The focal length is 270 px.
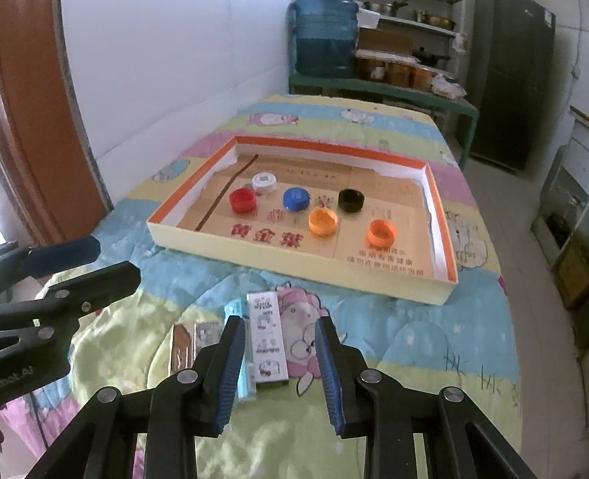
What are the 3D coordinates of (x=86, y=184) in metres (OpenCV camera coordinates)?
(-0.267, -0.075, 0.277)

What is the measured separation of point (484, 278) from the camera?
24.4 centimetres

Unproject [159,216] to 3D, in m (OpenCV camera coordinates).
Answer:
(-0.144, -0.026, 0.269)

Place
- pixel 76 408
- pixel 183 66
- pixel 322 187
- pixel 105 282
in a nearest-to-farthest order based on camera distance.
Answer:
pixel 105 282 → pixel 76 408 → pixel 322 187 → pixel 183 66

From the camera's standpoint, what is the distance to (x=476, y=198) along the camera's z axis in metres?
1.334

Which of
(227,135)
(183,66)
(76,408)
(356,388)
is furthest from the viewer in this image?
(227,135)

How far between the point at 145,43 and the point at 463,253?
0.519m

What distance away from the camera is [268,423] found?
15.2 centimetres

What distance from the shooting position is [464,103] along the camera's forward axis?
0.904 m

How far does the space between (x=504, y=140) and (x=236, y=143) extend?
2175 mm

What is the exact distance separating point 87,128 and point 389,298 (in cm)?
39.3

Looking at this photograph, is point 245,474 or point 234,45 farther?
point 234,45

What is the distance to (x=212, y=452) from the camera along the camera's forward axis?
134 millimetres

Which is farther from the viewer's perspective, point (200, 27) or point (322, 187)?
point (200, 27)

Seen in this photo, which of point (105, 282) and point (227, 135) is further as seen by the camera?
point (227, 135)

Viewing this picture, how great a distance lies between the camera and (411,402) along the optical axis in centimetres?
6.6

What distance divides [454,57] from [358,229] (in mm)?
2162

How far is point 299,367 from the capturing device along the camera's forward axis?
183 mm

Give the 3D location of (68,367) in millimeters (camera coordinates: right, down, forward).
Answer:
(-82, 46, 67)

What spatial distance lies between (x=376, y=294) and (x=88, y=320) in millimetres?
269

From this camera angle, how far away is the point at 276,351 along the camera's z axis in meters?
0.183

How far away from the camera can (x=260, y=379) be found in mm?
167

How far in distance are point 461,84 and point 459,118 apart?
347mm
